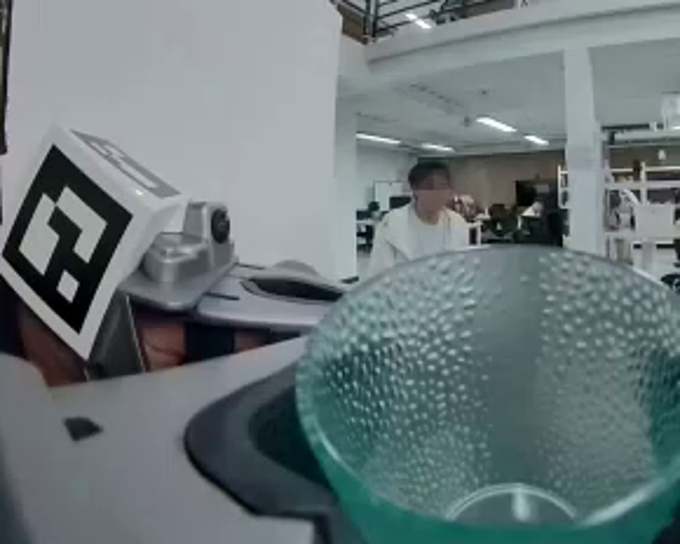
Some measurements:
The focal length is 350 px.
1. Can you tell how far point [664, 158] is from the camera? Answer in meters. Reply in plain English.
Estimated at 4.68 m.
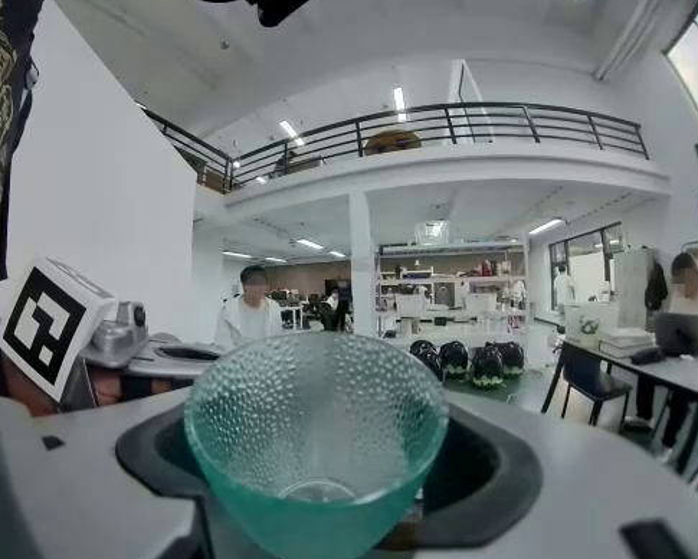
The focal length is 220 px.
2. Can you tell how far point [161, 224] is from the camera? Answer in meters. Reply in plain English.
Estimated at 1.10 m.
